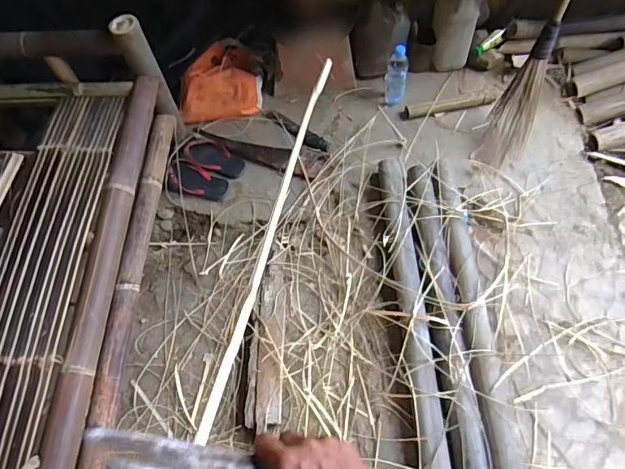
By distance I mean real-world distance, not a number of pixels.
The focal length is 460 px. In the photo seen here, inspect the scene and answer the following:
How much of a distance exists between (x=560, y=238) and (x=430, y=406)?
64.4cm

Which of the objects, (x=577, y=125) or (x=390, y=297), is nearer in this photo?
(x=390, y=297)

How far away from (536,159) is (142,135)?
3.846 feet

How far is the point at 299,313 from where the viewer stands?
1329 millimetres

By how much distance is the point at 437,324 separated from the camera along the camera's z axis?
1.214 m

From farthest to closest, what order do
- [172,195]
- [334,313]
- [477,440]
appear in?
[172,195]
[334,313]
[477,440]

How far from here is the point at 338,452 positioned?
43.1 cm

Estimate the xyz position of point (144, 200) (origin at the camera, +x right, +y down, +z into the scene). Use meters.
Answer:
(-0.468, -0.096, 1.296)

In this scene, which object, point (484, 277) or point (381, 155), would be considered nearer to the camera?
point (484, 277)

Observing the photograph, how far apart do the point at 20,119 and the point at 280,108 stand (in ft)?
2.732

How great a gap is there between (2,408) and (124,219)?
1.550 ft

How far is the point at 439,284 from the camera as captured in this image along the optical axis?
1.239m

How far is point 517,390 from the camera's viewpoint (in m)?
1.189

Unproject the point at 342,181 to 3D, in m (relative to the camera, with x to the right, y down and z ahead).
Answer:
(0.092, -0.166, 1.446)

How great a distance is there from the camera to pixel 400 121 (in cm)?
151.4

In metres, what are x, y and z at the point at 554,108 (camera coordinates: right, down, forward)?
(0.786, -0.409, 1.504)

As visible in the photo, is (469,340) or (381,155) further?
(381,155)

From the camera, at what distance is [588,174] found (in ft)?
4.704

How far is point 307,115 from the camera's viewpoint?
2.860 feet

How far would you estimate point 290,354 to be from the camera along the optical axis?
1275 millimetres

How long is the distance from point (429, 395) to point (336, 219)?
551 mm

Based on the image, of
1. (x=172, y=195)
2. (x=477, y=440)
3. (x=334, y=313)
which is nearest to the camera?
(x=477, y=440)

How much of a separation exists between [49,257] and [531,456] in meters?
1.229
